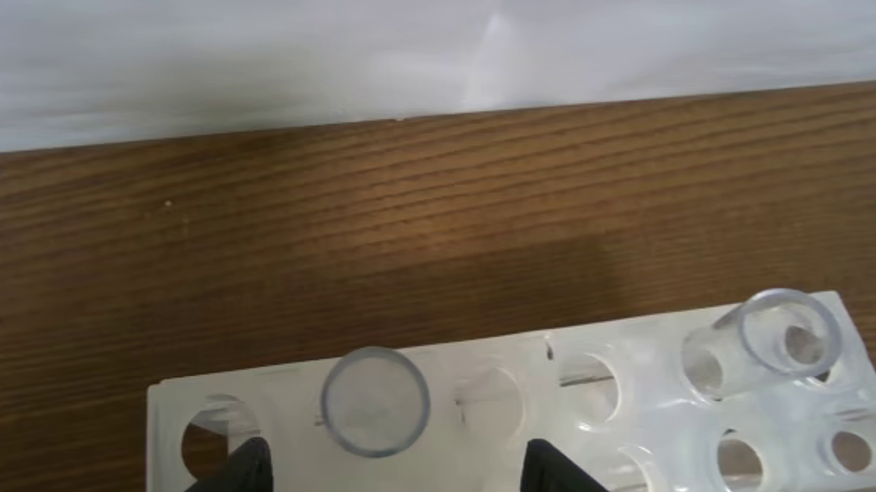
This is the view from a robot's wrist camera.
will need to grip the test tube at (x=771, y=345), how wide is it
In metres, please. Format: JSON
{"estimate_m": 0.023}
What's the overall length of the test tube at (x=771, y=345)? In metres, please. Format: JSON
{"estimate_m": 0.043}
